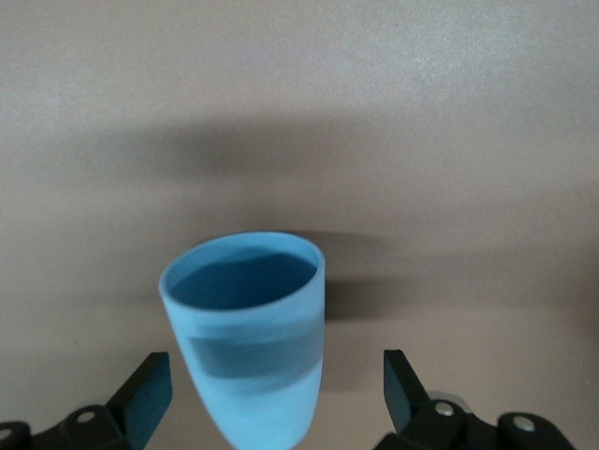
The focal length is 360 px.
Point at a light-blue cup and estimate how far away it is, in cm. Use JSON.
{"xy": [244, 294], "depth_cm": 21.3}
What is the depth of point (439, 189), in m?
0.189
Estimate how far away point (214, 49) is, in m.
0.176
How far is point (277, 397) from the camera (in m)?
0.170
